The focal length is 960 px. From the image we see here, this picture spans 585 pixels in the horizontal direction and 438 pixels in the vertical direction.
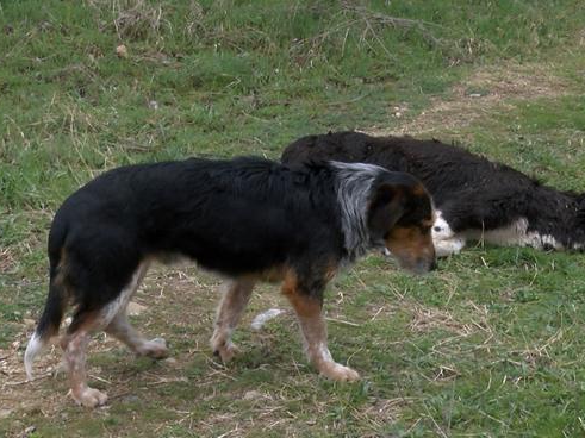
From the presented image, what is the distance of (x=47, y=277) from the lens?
234 inches

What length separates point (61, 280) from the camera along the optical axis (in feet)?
14.5

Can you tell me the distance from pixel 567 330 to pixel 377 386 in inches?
49.6

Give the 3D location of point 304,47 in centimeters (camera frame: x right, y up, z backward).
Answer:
(13, 193, -1077)

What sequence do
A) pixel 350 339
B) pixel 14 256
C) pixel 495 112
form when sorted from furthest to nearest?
1. pixel 495 112
2. pixel 14 256
3. pixel 350 339

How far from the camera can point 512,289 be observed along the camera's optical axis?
6.02 meters

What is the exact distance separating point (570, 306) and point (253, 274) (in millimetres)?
2091

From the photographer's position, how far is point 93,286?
14.2 feet

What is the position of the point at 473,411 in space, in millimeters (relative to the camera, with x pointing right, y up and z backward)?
(829, -881, -4389)

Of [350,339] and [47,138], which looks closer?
[350,339]

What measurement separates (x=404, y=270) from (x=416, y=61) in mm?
6514

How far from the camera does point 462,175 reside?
708 cm

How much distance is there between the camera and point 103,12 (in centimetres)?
1094

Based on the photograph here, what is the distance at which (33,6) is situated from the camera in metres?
11.0

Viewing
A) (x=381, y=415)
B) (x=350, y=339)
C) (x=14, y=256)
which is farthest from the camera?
(x=14, y=256)

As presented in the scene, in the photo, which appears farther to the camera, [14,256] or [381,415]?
[14,256]

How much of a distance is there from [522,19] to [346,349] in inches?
344

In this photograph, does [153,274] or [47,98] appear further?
[47,98]

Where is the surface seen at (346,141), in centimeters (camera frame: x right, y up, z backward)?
(41, 60, -733)

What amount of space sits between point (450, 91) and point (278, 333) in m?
5.68

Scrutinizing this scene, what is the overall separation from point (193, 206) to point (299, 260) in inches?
22.3

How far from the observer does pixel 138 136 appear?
8.47 m

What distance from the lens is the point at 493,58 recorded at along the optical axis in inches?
457
